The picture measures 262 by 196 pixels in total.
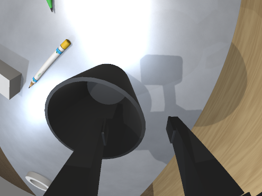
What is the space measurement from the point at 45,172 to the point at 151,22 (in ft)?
1.594

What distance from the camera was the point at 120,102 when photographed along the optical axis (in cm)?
18.6

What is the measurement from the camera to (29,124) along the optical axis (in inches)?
8.88

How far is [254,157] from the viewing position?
25.5cm

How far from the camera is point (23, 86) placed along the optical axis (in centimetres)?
18.3

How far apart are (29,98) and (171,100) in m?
0.241

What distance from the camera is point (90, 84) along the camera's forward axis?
17.8cm

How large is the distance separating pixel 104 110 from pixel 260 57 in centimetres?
50.1

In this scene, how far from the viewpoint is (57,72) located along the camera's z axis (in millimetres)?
173

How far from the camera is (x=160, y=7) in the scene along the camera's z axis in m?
0.133

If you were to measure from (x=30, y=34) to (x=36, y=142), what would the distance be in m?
0.238

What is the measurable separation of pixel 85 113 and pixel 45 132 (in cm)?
14.6

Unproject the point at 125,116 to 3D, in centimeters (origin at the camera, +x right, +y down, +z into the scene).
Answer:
(-0.6, 2.2, 15.7)

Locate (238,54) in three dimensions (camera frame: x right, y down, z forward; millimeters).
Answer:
(427, -165, 395)

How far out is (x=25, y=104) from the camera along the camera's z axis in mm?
202

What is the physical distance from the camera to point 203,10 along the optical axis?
0.130 metres

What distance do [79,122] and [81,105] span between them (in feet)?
0.080

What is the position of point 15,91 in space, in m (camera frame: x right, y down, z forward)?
(-0.198, -0.009, 0.173)
